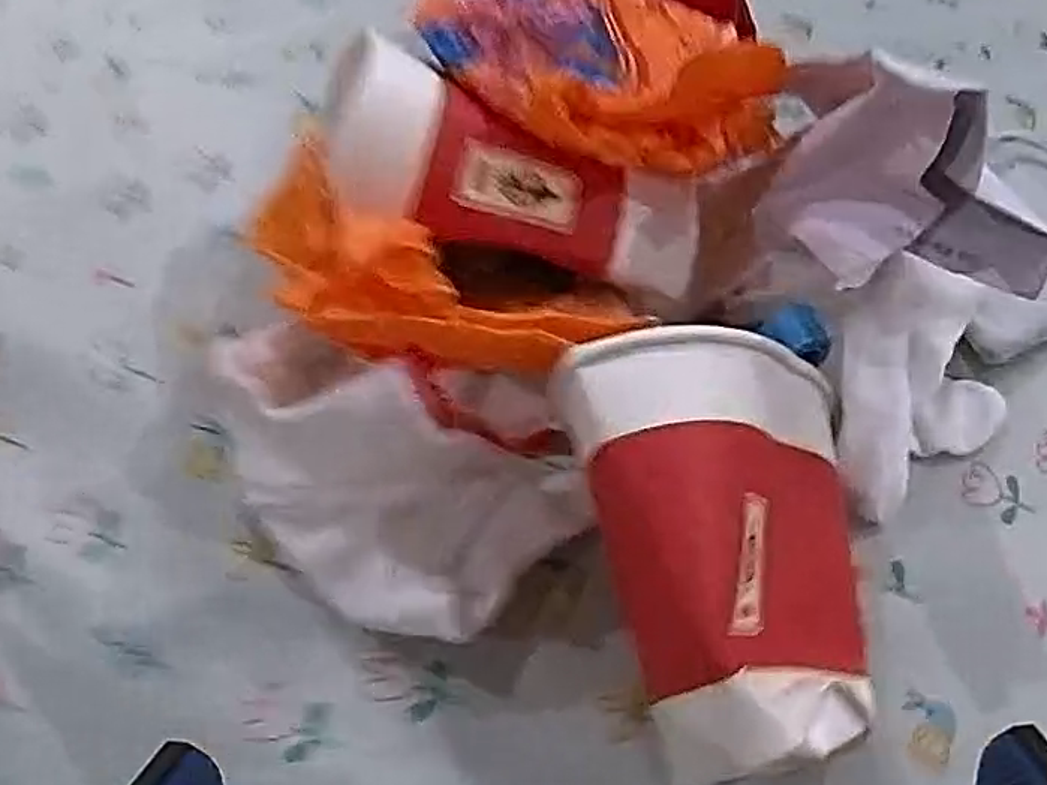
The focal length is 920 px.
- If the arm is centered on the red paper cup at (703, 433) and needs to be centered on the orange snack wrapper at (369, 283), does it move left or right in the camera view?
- Left.
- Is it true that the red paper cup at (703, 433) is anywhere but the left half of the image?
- Yes.
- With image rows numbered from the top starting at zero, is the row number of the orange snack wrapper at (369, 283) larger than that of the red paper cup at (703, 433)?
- No.
